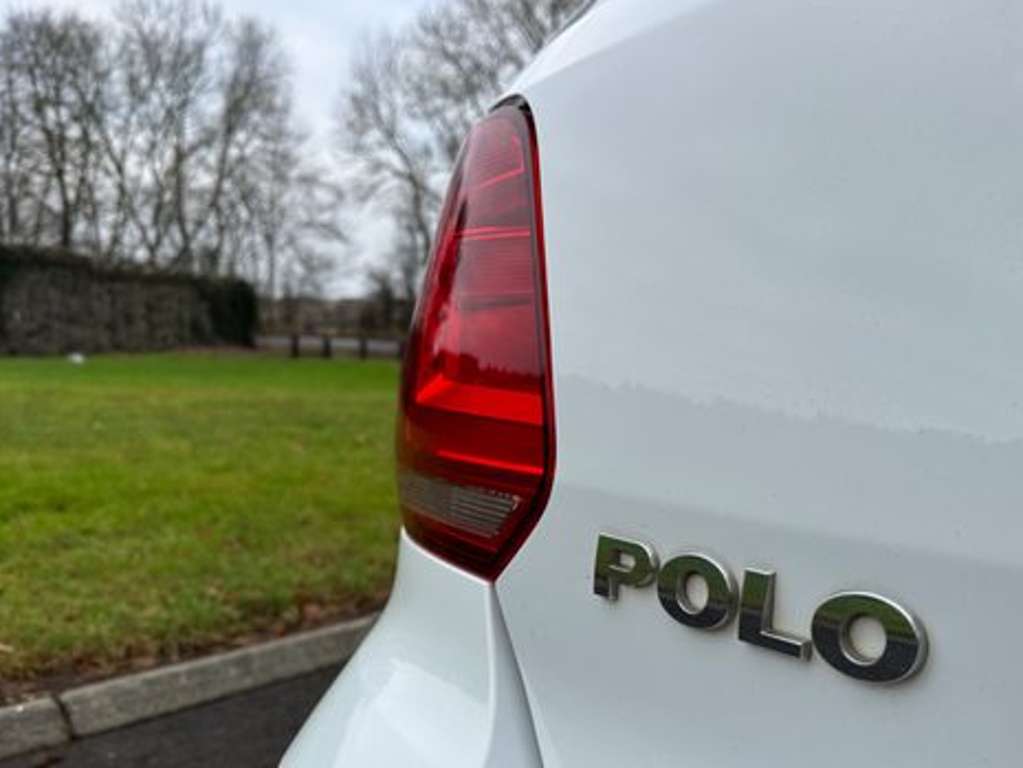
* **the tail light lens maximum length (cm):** 22
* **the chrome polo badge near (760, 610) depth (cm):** 37
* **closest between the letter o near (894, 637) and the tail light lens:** letter o
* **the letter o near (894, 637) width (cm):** 4
